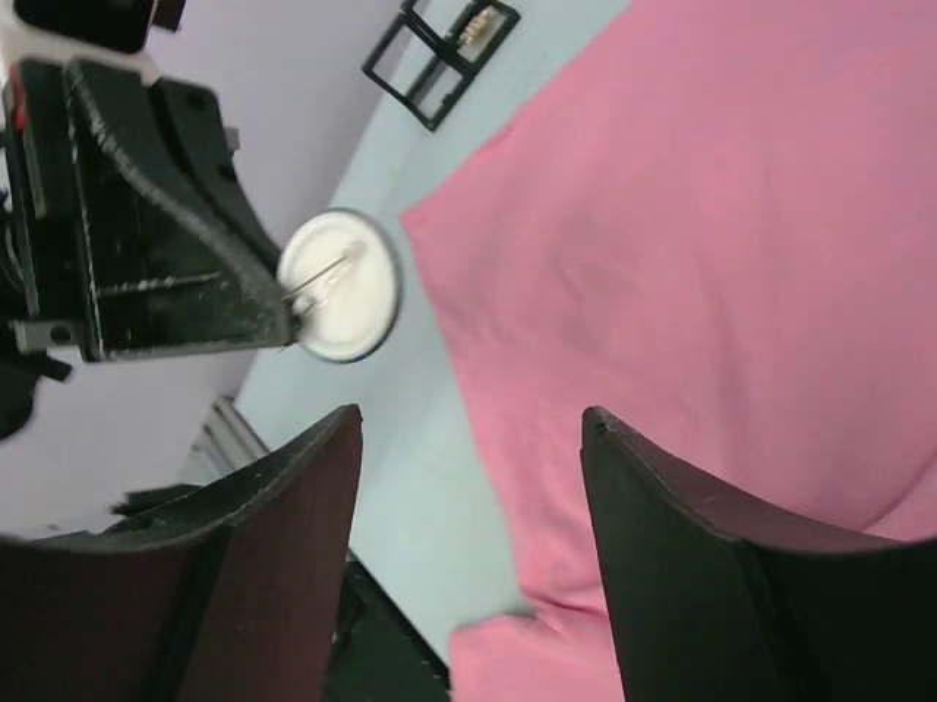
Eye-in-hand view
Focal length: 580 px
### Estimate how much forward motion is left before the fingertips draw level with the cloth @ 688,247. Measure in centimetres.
18.6

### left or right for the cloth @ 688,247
right

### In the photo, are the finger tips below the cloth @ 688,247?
yes

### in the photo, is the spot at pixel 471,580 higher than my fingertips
no

